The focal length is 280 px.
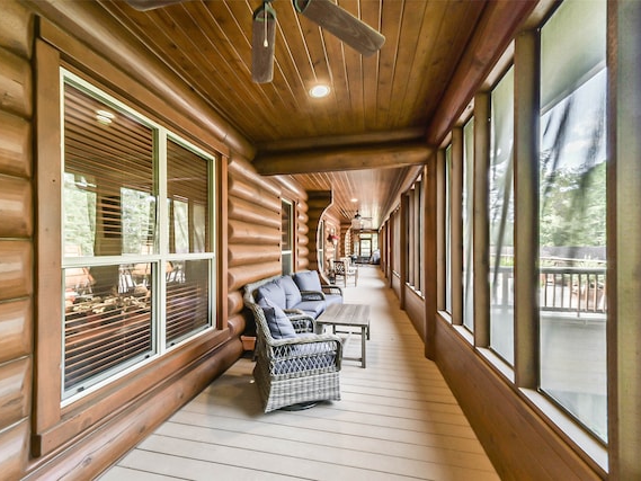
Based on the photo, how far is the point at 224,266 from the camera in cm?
313

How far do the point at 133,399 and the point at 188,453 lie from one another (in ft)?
1.74

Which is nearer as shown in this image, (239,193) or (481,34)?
(481,34)

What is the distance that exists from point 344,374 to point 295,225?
356 centimetres

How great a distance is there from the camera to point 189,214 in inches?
107

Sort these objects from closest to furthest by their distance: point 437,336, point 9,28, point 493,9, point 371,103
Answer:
point 9,28
point 493,9
point 371,103
point 437,336

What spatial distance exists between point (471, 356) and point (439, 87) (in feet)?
7.44

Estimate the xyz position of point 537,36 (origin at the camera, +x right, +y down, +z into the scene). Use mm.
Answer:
(1162, -1095, 1573)

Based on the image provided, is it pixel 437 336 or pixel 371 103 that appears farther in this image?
pixel 437 336

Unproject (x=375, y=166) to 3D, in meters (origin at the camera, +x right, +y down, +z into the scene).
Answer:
(0.67, -0.92, 3.52)

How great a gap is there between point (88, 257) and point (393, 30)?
2380 mm

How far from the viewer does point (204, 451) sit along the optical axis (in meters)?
1.89

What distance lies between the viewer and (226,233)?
126 inches

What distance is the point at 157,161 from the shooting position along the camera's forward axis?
7.30 ft

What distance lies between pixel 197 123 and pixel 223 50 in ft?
2.85

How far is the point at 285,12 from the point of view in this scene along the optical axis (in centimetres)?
165

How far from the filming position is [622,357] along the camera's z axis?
966mm

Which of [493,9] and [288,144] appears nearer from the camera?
[493,9]

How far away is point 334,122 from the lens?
320cm

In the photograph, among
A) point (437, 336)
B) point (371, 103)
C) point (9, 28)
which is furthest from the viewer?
point (437, 336)

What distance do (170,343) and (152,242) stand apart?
35.1 inches

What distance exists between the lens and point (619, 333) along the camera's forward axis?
0.98 meters

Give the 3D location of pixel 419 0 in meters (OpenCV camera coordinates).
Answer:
(0.55, -1.34, 1.60)
